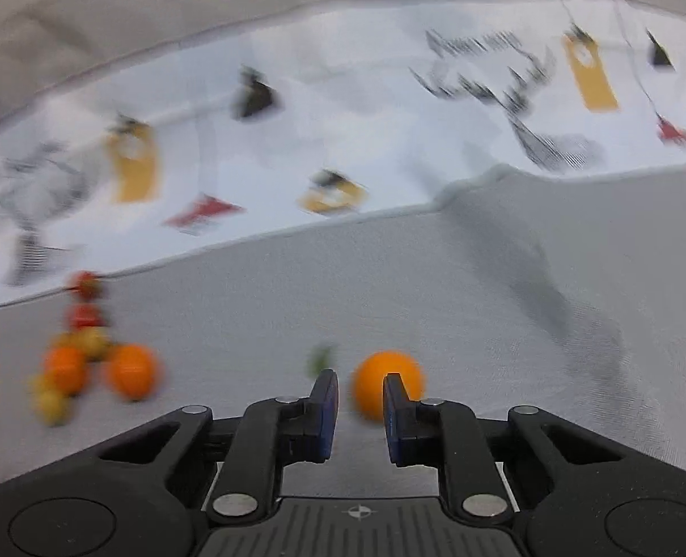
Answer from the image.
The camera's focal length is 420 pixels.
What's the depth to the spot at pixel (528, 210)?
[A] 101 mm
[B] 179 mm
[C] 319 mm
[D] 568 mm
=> [C]
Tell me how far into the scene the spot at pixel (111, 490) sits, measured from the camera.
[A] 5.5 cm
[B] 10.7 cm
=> [A]
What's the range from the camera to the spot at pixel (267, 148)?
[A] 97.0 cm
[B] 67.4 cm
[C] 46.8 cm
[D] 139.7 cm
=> [C]
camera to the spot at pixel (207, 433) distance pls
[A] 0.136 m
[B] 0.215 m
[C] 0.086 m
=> [C]
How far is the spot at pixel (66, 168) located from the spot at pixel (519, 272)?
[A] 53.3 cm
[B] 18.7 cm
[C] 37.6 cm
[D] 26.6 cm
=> [A]
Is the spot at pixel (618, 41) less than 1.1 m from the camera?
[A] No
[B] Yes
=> [B]
